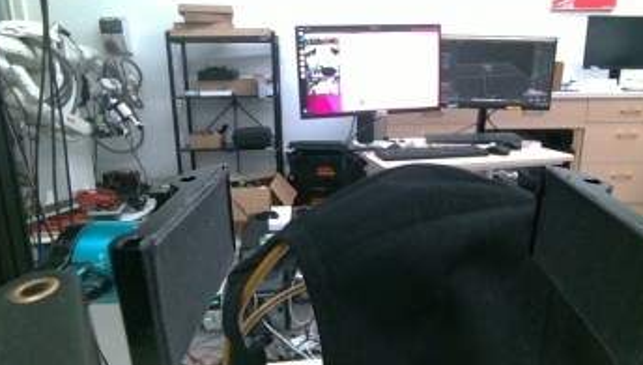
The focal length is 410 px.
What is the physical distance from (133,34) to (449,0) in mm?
2292

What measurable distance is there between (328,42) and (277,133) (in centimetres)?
136.5

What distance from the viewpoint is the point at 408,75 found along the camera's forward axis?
1.670 metres

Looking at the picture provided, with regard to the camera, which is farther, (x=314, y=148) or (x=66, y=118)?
(x=314, y=148)

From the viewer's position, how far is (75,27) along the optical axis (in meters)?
2.978

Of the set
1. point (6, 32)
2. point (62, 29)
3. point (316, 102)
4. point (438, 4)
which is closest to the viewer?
point (316, 102)

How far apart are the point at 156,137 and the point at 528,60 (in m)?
2.575

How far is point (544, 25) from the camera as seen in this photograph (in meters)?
2.806

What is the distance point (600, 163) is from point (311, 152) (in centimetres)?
190.5

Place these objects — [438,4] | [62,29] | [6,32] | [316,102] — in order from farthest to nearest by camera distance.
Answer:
[438,4] → [62,29] → [6,32] → [316,102]

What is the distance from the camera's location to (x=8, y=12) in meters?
2.633

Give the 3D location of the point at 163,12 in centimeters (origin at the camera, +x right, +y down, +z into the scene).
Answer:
(-113.0, -122.2, 293.1)

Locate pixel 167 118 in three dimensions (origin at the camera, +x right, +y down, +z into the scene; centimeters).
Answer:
(-115.0, -47.8, 309.1)

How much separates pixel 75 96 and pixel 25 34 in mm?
381

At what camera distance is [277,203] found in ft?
8.218

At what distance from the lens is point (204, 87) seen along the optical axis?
115.77 inches

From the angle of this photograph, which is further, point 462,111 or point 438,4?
point 438,4

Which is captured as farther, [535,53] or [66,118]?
[66,118]

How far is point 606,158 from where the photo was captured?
2.521 meters

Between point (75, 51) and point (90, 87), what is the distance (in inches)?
8.72

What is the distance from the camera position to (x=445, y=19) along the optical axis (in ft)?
9.323

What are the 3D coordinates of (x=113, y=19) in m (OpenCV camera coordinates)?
(-1.484, -1.163, 2.933)

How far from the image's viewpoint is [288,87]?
302.6cm
